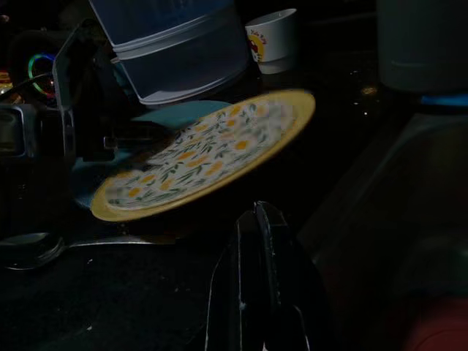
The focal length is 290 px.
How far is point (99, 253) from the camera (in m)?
0.230
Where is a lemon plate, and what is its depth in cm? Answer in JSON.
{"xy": [208, 154], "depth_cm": 27.7}
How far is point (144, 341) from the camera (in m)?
0.155
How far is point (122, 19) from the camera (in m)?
0.469
